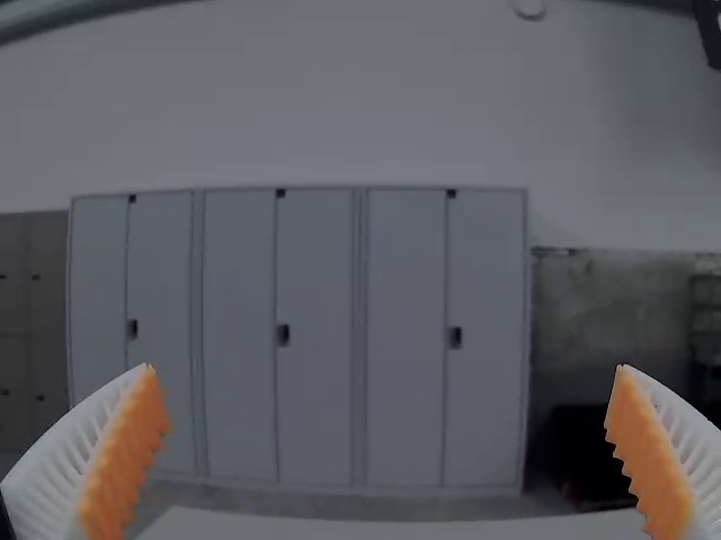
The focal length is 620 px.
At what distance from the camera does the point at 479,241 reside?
3343mm

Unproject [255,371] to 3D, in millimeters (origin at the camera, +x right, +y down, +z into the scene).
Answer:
(-759, 500, 3325)

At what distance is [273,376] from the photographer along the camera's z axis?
3318 mm

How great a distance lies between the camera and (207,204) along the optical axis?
3303mm

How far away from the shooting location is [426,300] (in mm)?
3345

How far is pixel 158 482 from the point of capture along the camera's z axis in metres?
3.384

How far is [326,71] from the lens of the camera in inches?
133.04

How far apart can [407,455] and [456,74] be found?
7.176ft

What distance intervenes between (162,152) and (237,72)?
64.8cm

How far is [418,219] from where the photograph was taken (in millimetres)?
3330

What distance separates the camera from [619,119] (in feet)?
11.452

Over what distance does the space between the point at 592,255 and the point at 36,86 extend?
3.885 meters

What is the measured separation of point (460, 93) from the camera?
11.217 ft

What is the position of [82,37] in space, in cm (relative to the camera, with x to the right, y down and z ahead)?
(-206.9, -162.5, 332.8)

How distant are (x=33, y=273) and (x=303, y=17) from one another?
2.361 m

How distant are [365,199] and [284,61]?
3.212 feet

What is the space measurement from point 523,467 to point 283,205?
2.044 metres

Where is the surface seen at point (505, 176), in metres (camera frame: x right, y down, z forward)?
(0.643, -0.603, 3.481)
